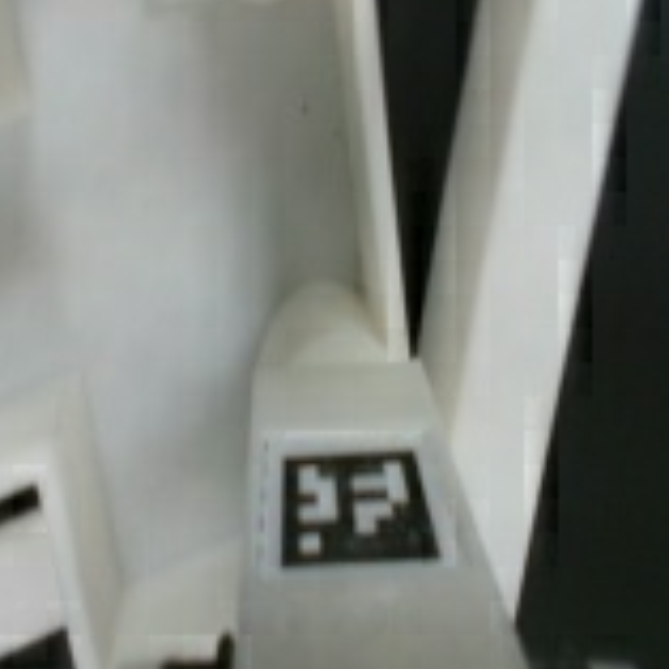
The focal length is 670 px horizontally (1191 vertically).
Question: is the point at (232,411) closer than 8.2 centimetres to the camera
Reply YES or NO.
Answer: NO.

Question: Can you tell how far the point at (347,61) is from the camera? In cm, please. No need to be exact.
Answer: 14 centimetres.

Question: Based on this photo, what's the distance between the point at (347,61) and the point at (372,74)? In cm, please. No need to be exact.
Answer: 1 centimetre.

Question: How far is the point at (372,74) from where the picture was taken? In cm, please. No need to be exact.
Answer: 14 centimetres.

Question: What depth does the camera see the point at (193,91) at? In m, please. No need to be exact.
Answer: 0.15 metres.

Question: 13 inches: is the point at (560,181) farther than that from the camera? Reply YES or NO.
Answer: NO.

